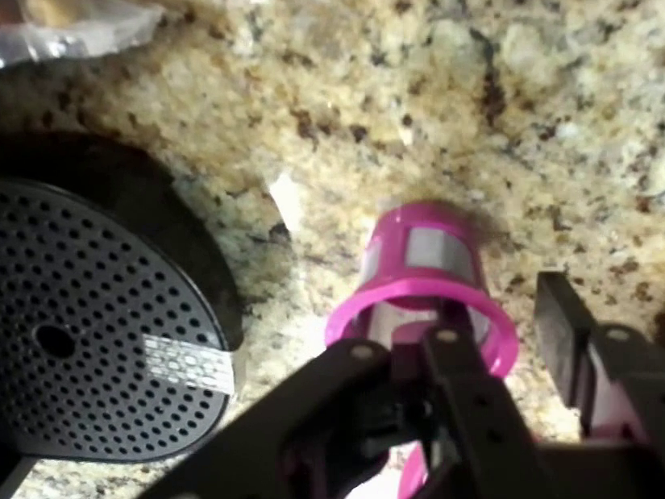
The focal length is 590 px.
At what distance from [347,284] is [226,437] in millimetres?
123

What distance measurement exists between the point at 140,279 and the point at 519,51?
0.423 ft

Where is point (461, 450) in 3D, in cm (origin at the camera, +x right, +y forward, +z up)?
(1.9, 8.4, -2.9)

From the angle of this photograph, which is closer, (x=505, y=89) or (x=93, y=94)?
(x=505, y=89)

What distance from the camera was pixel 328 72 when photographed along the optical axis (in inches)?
7.01

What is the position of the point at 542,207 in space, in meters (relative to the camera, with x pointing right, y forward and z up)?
(0.067, 0.183, 0.013)

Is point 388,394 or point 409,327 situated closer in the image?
point 388,394

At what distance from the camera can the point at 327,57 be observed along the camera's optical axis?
17.7 centimetres

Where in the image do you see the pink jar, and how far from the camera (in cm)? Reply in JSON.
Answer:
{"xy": [431, 240], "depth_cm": 16.9}

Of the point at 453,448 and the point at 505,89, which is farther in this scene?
the point at 505,89

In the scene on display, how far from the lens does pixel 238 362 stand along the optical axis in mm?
203

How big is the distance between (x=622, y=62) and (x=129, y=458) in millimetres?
217

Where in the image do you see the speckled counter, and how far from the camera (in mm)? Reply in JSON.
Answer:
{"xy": [584, 127], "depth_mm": 168}

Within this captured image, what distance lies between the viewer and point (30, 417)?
0.230 meters

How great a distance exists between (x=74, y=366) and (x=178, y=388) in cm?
3.6

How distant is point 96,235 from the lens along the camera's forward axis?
0.178 m

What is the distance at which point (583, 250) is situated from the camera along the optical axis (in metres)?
0.187

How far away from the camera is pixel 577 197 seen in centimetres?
17.9

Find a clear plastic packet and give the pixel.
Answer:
[21, 39]

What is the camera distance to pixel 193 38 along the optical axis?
0.182 m
